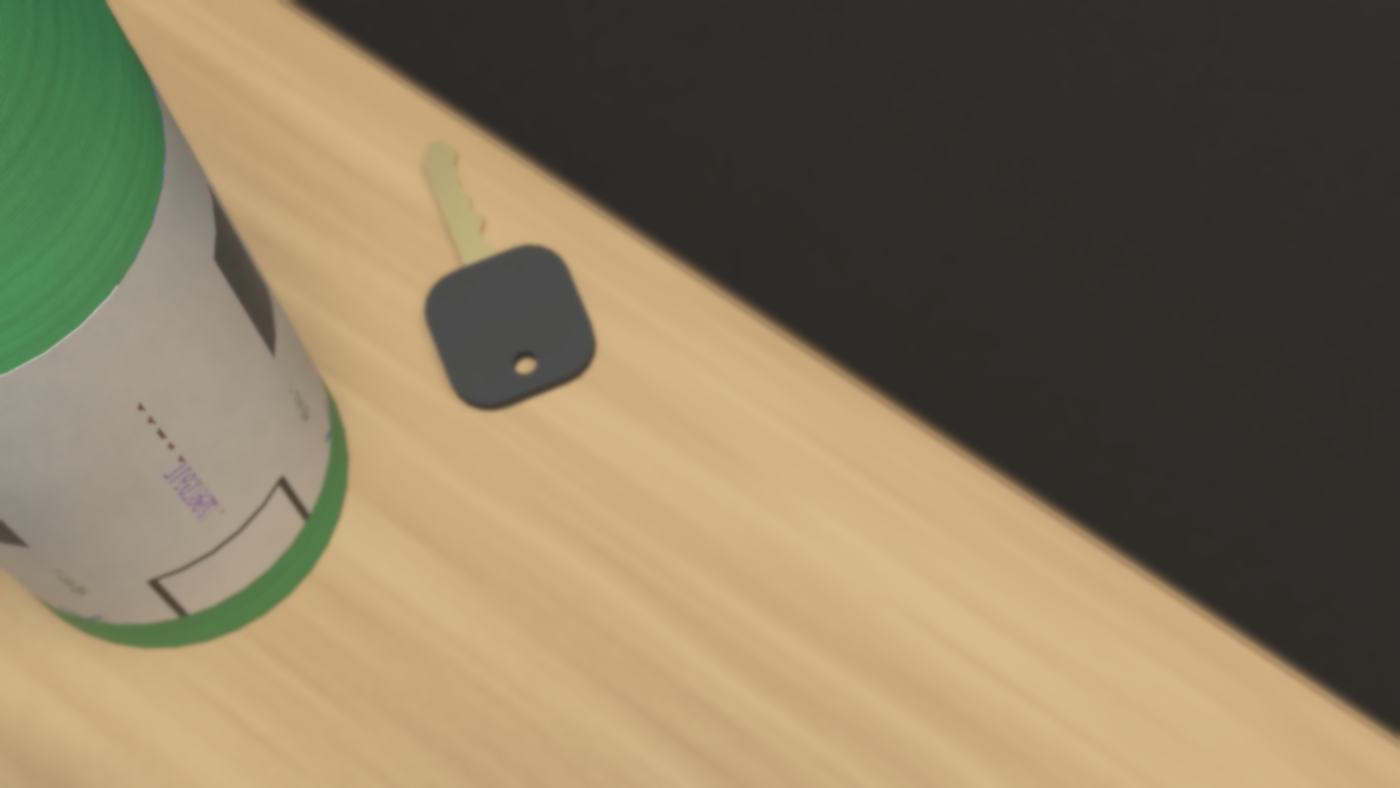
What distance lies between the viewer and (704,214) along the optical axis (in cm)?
96.1

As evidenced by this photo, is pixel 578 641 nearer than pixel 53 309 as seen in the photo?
No

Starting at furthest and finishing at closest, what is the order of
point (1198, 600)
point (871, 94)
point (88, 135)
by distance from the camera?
point (1198, 600) > point (871, 94) > point (88, 135)

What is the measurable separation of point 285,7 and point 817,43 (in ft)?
1.132

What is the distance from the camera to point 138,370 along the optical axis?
1.019 ft

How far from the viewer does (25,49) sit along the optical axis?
0.883 feet

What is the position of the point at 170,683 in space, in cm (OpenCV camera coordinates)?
(-8.5, 4.7, 39.3)

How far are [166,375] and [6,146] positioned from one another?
0.056 metres

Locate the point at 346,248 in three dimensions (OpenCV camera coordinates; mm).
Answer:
(-61, -25, 419)

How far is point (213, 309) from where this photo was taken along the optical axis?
32.4cm

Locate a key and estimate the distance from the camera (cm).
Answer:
(502,308), 40.9 cm

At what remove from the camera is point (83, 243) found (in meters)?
0.283

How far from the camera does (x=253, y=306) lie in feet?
1.123

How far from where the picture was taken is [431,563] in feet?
1.302

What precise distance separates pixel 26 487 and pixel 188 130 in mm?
123

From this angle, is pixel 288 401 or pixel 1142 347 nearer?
pixel 288 401

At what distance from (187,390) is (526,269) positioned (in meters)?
0.097

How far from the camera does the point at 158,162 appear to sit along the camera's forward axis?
0.298 meters
